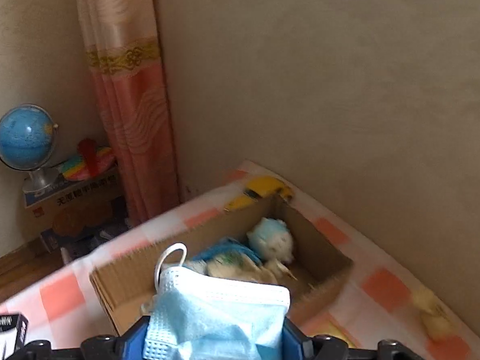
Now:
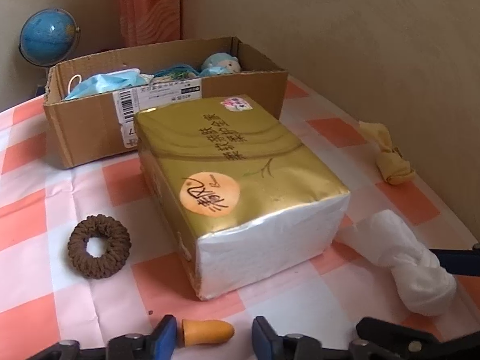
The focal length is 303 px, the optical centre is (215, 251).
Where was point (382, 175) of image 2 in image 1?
[427, 333]
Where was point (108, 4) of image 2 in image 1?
[81, 89]
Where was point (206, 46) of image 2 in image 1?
[252, 213]
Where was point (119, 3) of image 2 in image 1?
[98, 96]
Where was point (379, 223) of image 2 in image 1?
out of view
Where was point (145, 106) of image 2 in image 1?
hidden
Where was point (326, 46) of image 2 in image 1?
[362, 181]
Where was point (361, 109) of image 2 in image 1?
[399, 249]
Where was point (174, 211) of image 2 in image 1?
out of view
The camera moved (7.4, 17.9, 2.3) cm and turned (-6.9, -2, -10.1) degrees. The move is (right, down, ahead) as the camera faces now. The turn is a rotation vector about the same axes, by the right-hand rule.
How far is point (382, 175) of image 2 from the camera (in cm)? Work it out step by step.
Match in image 1: (427, 333)
Lens distortion: too large to triangulate
Depth by eye: about 25.9 cm
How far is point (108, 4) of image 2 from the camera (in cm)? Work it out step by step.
Match in image 1: (81, 89)
Lens distortion: too large to triangulate
Depth by eye: about 79.8 cm
